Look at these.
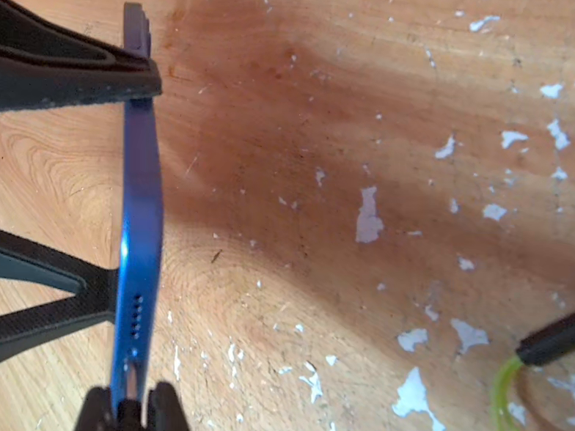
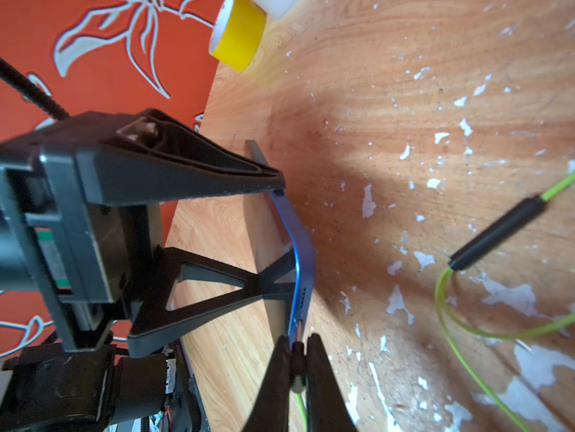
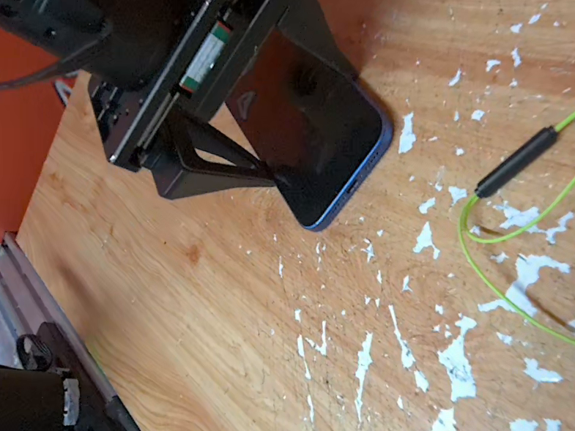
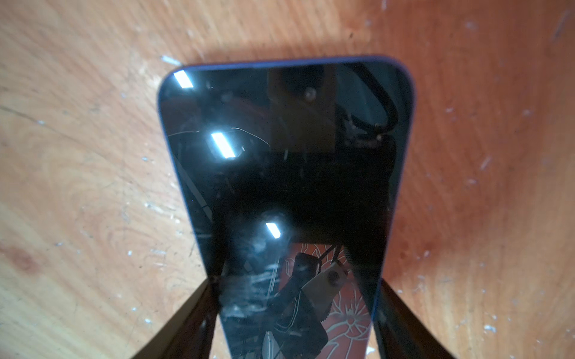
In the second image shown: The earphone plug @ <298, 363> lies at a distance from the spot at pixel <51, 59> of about 615 millimeters.
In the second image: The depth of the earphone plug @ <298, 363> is 81 millimeters.
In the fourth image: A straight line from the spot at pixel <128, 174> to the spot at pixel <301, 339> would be 95 millimeters long.
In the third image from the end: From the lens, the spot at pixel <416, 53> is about 137 millimeters away.
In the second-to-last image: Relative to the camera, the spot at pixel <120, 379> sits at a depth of 377 millimeters.
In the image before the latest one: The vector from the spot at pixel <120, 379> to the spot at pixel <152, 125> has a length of 213 millimeters.
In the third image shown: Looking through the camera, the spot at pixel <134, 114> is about 240 millimeters away.
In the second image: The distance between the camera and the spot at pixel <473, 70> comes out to 110 millimeters.
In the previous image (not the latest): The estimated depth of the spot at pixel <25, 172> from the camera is 641 millimeters.
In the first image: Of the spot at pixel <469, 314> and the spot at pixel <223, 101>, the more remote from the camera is the spot at pixel <223, 101>.
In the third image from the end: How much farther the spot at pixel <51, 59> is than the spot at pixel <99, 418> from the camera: 175 millimeters.
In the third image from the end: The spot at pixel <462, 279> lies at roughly 98 millimeters from the camera.
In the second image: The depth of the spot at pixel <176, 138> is 120 millimeters.
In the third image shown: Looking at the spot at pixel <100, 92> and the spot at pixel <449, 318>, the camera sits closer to the spot at pixel <449, 318>.
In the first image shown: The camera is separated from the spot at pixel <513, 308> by 169 millimeters.
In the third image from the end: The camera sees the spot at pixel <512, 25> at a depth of 100 millimeters.
